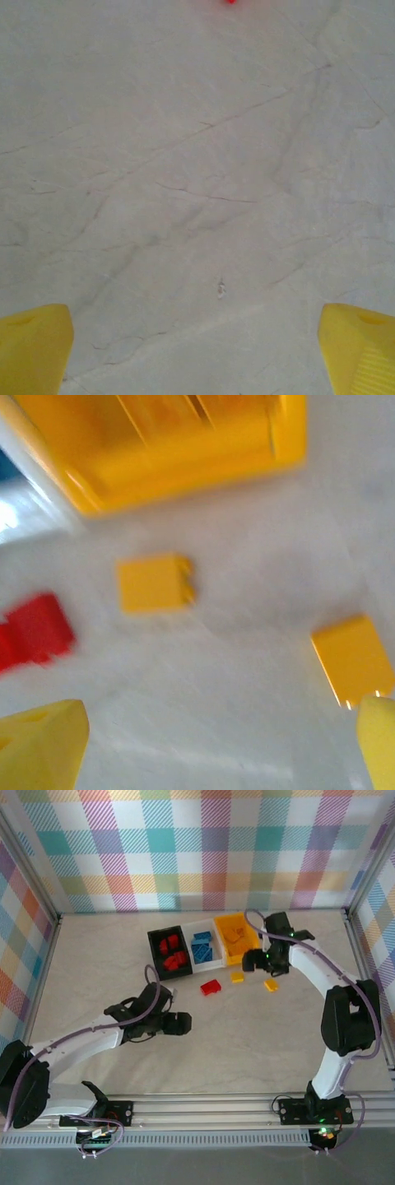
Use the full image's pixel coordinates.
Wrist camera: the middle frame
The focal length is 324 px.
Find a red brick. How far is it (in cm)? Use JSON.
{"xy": [21, 635], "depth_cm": 20.6}
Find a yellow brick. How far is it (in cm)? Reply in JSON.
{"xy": [154, 583], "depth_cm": 18.4}
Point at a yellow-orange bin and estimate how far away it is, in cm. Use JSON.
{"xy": [170, 453], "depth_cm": 14.8}
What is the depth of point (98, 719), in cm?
21.7
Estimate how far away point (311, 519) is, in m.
0.18
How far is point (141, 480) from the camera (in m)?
0.16
